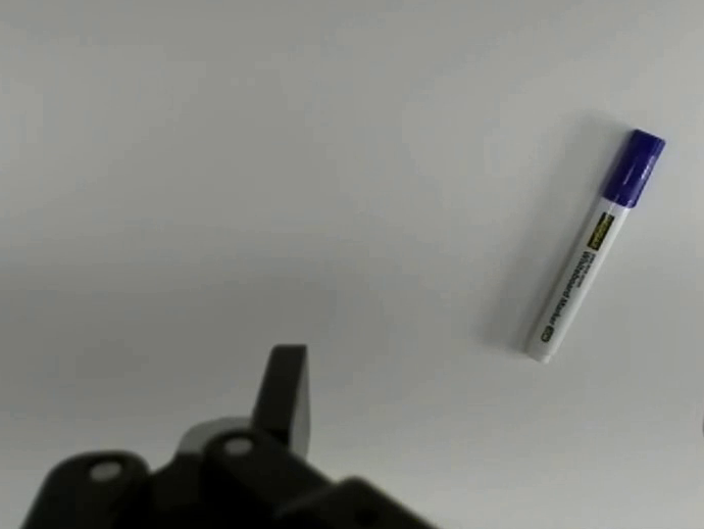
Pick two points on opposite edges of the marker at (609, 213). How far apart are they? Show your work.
Real size ≈ 13.1 cm
Endpoints: (537, 358), (650, 134)
Size in pixels = √((650 − 537)² + (358 − 134)²) = 251 px
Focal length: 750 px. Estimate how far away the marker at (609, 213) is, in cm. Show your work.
Distance from the camera = focal length × real size / size in pixels = 750 × 13.1 / 251 = 39.1 cm
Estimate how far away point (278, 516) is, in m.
0.095
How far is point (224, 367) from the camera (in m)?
0.392
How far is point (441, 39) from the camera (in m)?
0.350
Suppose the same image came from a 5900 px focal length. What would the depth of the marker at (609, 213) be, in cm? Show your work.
Distance from the camera = focal length × real size / size in pixels = 5900 × 13.1 / 251 = 307.9 cm
